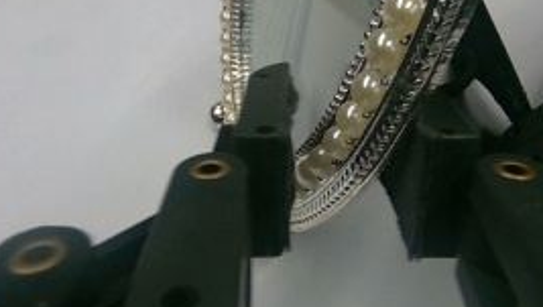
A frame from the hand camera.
Guess how far the spot at pixel column 440, row 275 is from the lens. Use cm. Close to 14.2 cm.
Which one is more in the foreground, the spot at pixel column 365, row 230 or the spot at pixel column 208, row 220? That would be the spot at pixel column 208, row 220.
Work out how far the spot at pixel column 312, row 255 is from the camera's viewpoint. Use cm. Somewhere near 15.3 cm.
Find the distance between the spot at pixel column 82, row 183 and the camera. Use cm. 18.4 cm, roughly.
Let me know whether the spot at pixel column 188, row 222 is farther from the camera than 3 cm. Reply YES or NO. YES
Compute the norm of the vector from the spot at pixel column 365, row 230 to the spot at pixel column 82, row 183. Use cm. Just about 11.3 cm.
